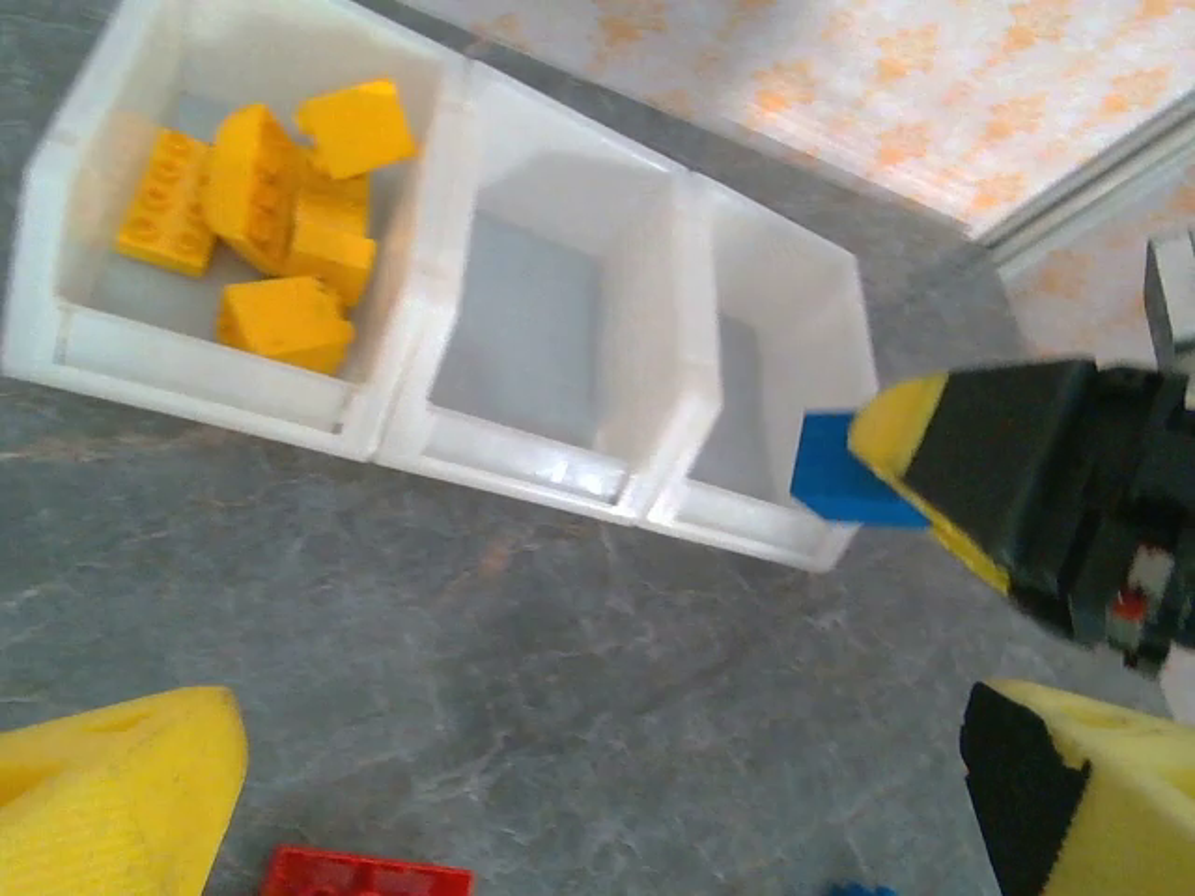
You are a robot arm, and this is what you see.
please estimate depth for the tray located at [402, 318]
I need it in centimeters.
26.2 centimeters

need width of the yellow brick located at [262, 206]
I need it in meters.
0.037 meters

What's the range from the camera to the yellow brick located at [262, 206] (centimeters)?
30.0 centimeters

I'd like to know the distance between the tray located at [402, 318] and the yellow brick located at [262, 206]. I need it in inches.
3.7 inches

